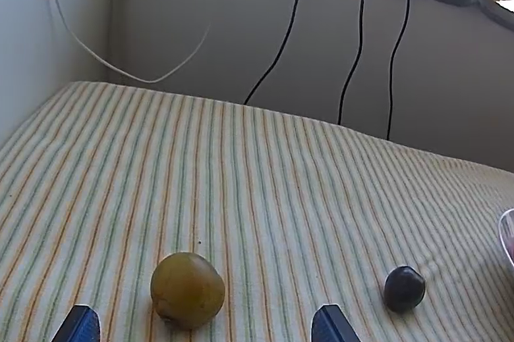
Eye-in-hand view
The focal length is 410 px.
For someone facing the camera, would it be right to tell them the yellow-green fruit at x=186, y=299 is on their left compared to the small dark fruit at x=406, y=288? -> No
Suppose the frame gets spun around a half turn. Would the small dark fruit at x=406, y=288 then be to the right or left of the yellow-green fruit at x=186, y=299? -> Left
